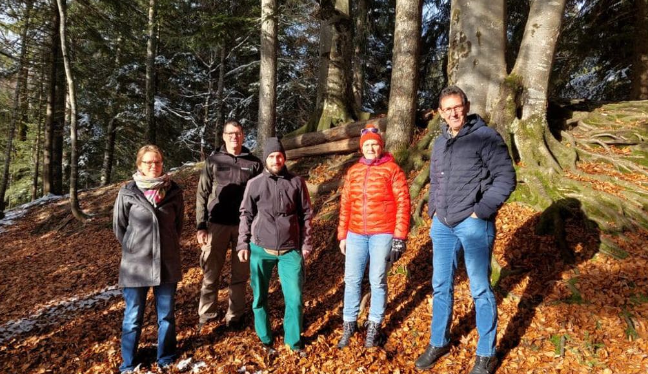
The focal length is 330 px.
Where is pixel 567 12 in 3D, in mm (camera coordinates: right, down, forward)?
(9207, -6583, 12696)

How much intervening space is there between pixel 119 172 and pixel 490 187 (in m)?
27.0

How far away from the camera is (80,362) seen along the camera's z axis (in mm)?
3689

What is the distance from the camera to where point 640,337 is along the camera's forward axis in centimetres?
307

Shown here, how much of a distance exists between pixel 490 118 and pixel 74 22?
1404cm

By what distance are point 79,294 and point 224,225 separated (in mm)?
3790

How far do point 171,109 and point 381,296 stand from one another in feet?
54.1

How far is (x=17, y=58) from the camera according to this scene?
39.3ft

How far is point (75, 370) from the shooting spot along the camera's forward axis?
3.55 m

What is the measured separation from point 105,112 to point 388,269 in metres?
19.4

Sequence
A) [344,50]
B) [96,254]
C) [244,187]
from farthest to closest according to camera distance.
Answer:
1. [344,50]
2. [96,254]
3. [244,187]

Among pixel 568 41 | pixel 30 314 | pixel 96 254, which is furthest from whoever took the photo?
pixel 568 41

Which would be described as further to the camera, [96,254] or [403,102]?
[96,254]

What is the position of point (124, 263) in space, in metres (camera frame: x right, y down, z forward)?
(-1.95, 0.75, 3.23)

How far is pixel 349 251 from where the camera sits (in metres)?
3.51

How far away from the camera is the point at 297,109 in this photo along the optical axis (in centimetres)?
1602

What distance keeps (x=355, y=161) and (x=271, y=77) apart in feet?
9.86

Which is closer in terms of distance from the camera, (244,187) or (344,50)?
(244,187)

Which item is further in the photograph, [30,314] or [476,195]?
[30,314]

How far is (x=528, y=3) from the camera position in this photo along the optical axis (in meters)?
10.7

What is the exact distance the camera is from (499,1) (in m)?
5.62

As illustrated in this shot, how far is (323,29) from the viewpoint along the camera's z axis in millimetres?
9633

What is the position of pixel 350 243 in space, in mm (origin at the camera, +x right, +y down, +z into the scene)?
(282, 593, 3503)
